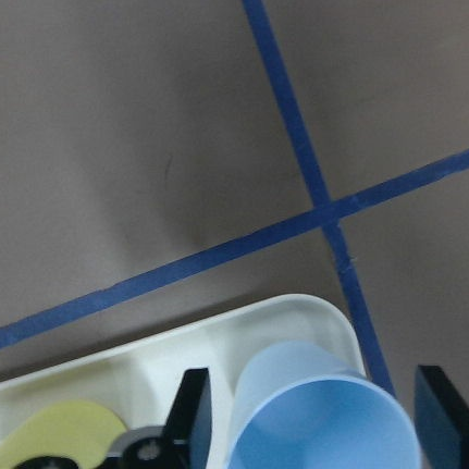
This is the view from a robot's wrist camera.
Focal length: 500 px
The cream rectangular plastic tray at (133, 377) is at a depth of 10.2 inches.
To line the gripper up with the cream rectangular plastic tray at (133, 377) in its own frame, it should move 3.3 inches left and 1.6 inches down.
